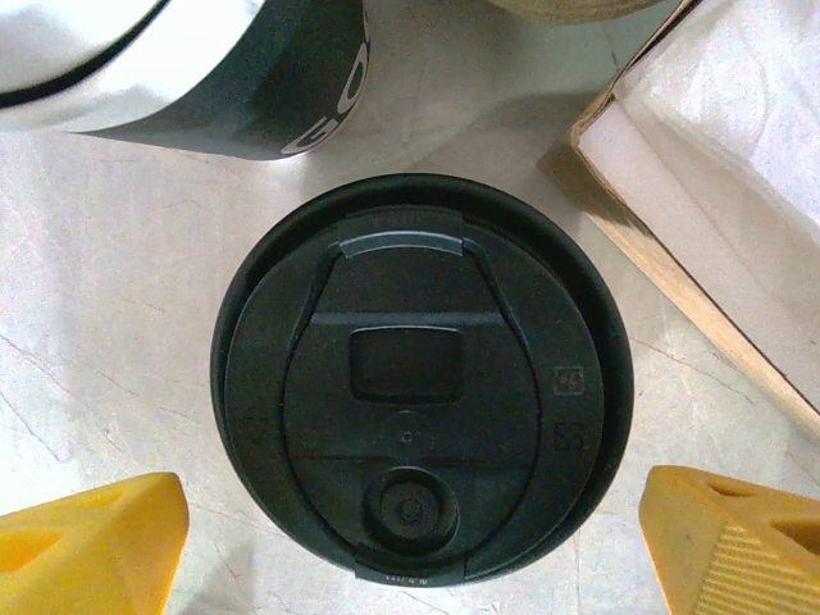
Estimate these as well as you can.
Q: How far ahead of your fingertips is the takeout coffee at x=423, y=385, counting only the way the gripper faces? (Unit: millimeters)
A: 9
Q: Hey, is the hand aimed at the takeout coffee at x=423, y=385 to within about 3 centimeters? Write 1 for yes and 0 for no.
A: 1
